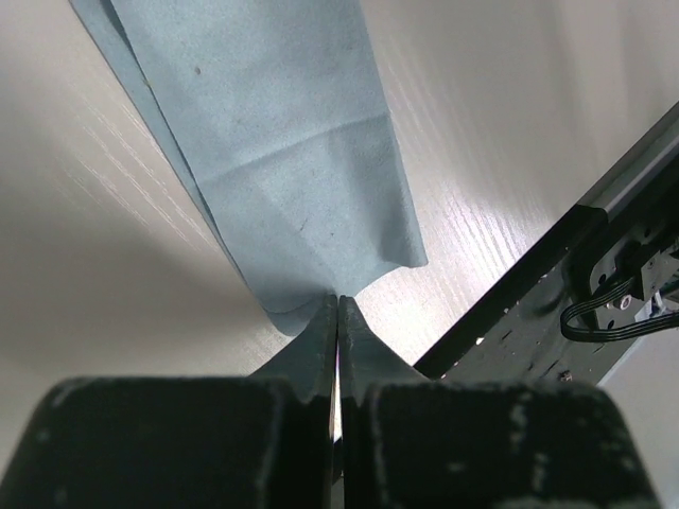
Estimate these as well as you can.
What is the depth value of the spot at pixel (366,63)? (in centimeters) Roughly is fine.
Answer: 13 cm
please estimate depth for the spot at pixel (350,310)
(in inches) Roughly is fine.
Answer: 5 in
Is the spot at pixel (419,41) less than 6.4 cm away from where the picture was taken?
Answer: Nope
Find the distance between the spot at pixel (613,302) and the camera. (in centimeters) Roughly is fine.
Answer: 23 cm
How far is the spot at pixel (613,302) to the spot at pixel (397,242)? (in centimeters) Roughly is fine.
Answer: 15 cm
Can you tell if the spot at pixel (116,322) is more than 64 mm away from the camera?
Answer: Yep
